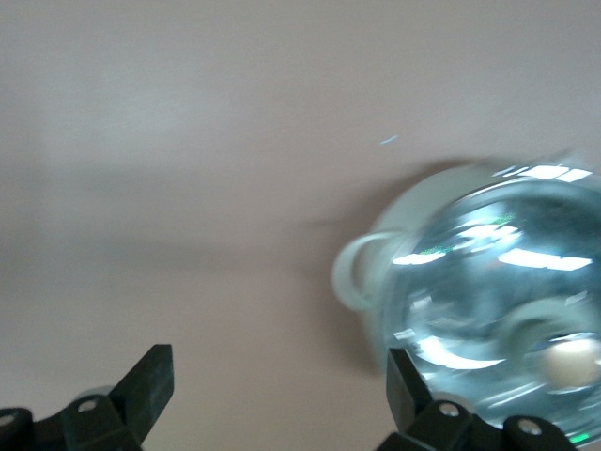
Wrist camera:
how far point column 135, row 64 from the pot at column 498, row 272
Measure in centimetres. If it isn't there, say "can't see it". 43.1
